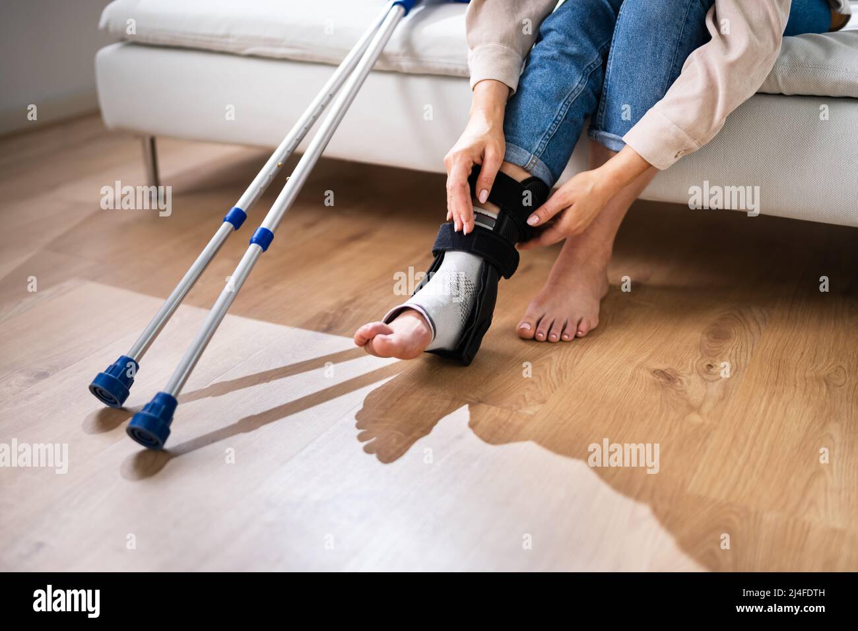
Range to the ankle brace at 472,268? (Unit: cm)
Roughly 187.5 cm.
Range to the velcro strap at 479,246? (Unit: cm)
Roughly 186.8 cm.
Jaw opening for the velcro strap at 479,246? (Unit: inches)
Probably around 1.6 in.
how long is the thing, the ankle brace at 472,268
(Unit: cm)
Probably 30.5 cm.
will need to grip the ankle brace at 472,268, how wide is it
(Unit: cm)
Probably around 11.0 cm.
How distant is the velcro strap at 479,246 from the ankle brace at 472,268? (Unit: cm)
Looks like 3.4 cm.
